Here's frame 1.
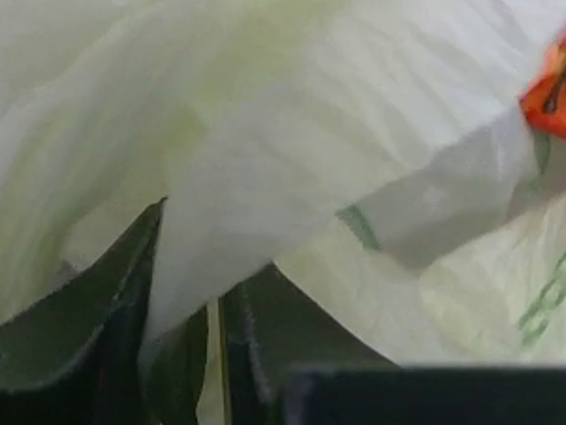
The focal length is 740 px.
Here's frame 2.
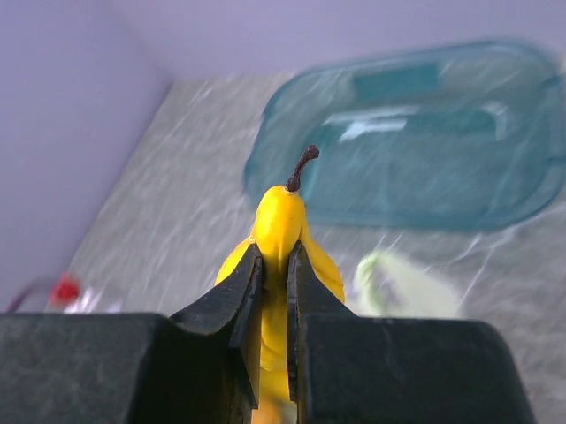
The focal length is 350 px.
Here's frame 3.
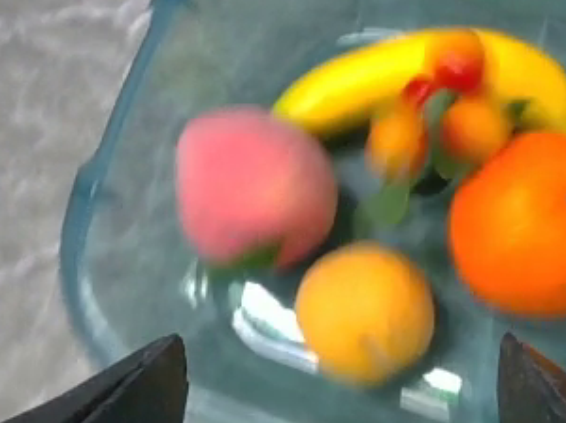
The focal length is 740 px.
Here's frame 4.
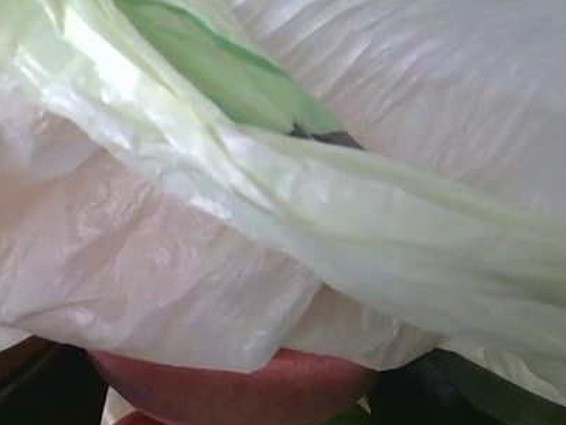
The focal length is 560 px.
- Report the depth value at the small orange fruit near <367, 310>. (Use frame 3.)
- 29.5cm.
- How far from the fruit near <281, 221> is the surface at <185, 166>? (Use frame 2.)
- That's roughly 59.1cm.
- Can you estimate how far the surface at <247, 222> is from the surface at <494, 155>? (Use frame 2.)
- I get 35.7cm.
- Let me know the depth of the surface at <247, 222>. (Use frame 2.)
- Depth: 55.3cm.
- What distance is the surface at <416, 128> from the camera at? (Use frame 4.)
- The camera is 16.1cm from the surface at <416, 128>.
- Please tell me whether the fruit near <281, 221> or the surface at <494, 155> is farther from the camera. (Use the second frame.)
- The surface at <494, 155>, by depth.
